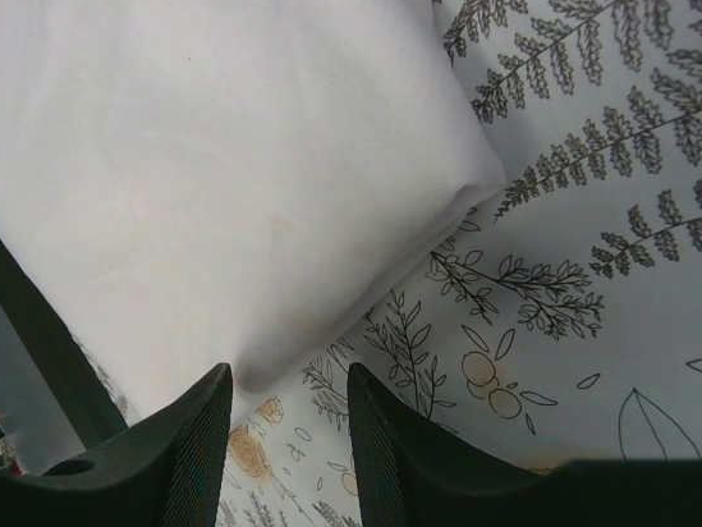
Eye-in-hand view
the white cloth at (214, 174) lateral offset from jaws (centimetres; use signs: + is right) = -2
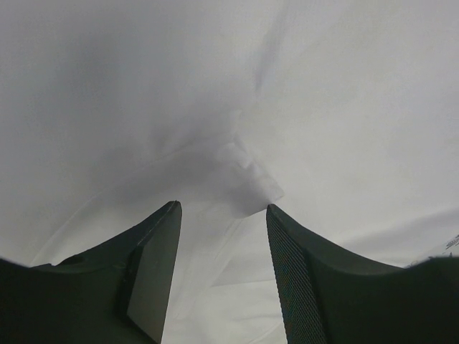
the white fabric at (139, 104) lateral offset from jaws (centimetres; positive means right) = -4
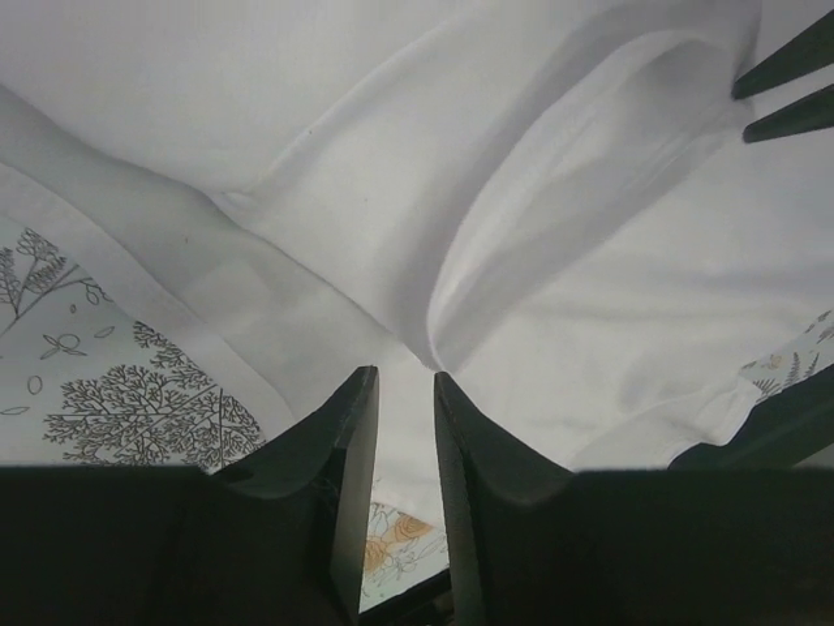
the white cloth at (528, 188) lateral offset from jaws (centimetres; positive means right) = 5
